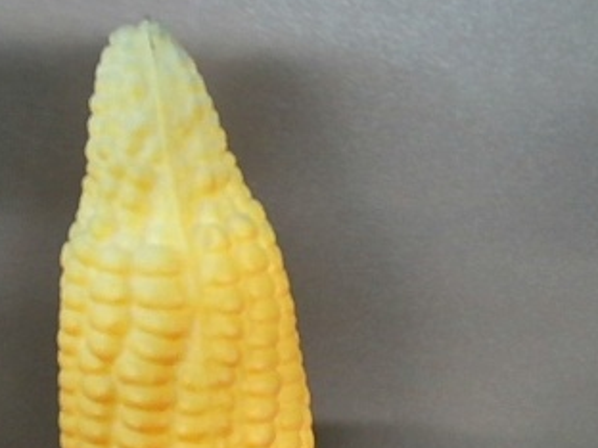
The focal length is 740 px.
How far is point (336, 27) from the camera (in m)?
0.139
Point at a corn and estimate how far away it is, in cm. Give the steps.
Pixel: (186, 424)
Edge pixels: (60, 355), (299, 355)
Apparent size = 299 - 60 = 239 px
Actual size ~ 3.9 cm
Distance from the camera = focal length * actual size / apparent size = 740 * 3.9 / 239 = 12.1 cm
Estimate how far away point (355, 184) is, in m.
0.146
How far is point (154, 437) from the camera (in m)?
0.114
